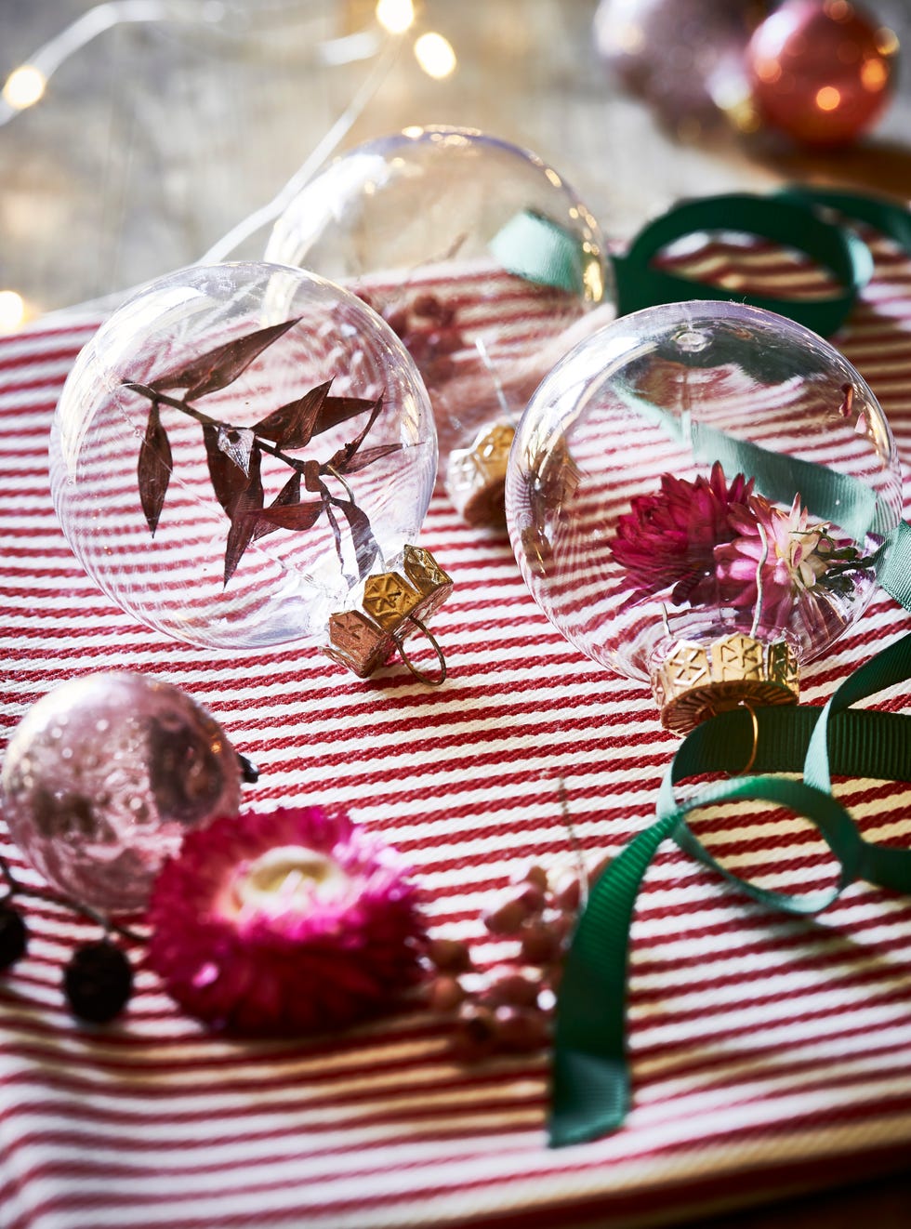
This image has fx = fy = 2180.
Could you tell me the width of the glass bauble with dried leaves at (250, 465) in millimeters? Tell me briefly.
The glass bauble with dried leaves at (250, 465): about 79 millimetres.
The glass bauble with pink flowers at (702, 500): how wide in millimeters? Tell me briefly.
Around 80 millimetres, I'd say.
Quick one: depth of the dried leaf sprig inside bauble at (252, 445) in millimeters? Answer in a sentence.
I'd say 446 millimetres.
